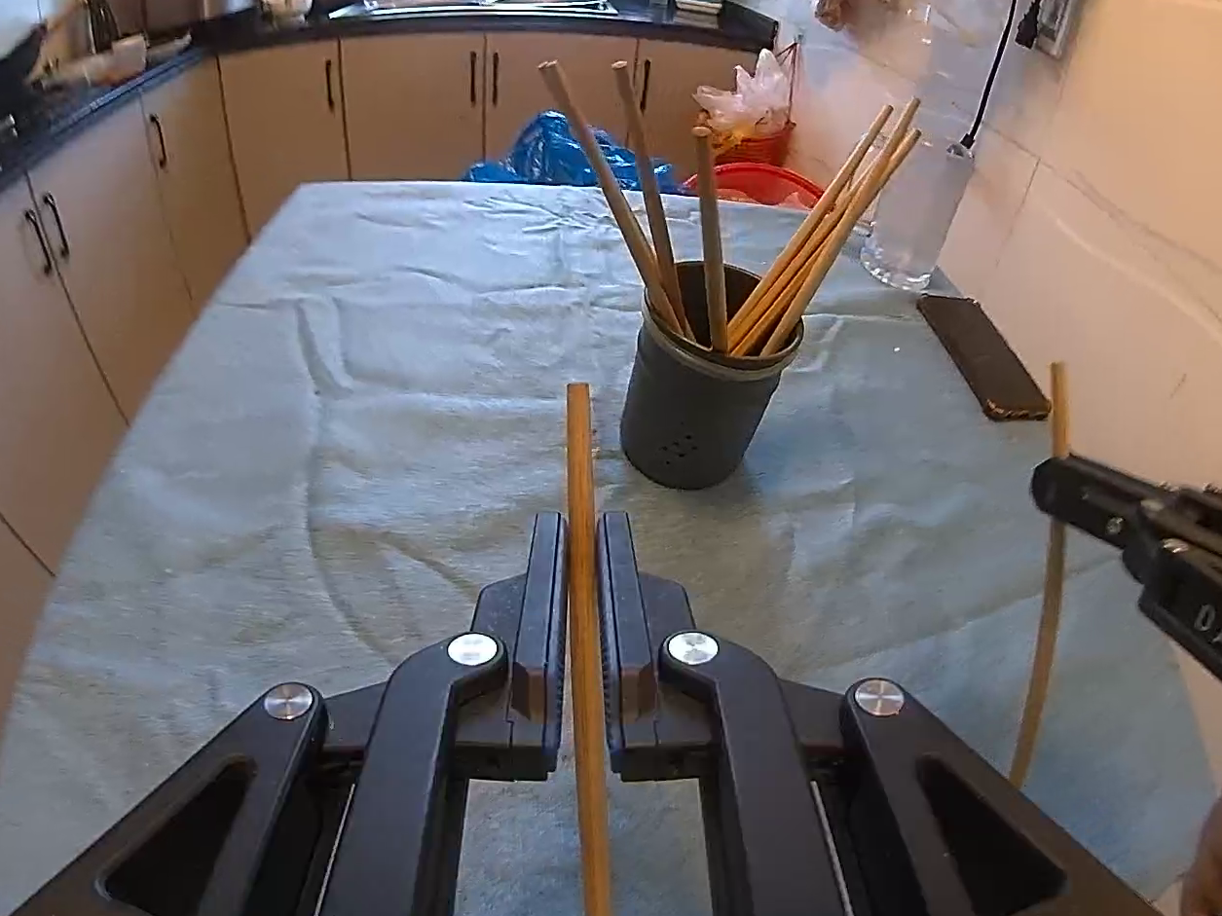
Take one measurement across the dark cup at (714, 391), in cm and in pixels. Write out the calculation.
Physical size ~ 7.1 cm
Opposite edges: (637, 351), (761, 415)
Apparent size = sqrt((761 - 637)**2 + (415 - 351)**2) = 140 px
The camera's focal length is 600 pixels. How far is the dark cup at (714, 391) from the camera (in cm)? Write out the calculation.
Depth = focal length * physical size / apparent size = 600 * 7.1 / 140 = 30.4 cm
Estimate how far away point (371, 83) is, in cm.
129.8
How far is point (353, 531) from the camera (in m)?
0.284
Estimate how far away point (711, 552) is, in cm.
29.7
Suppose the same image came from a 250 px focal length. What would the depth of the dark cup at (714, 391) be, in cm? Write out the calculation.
Depth = focal length * physical size / apparent size = 250 * 7.1 / 140 = 12.7 cm
